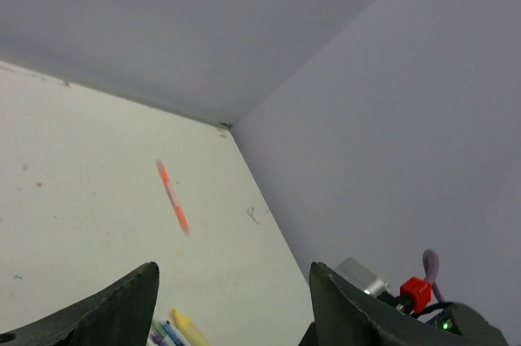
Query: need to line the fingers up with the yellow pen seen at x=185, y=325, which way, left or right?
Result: left
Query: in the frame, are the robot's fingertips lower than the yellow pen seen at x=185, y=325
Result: no
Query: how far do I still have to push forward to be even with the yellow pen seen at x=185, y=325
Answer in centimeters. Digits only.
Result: 11.1
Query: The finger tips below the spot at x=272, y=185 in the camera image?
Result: yes
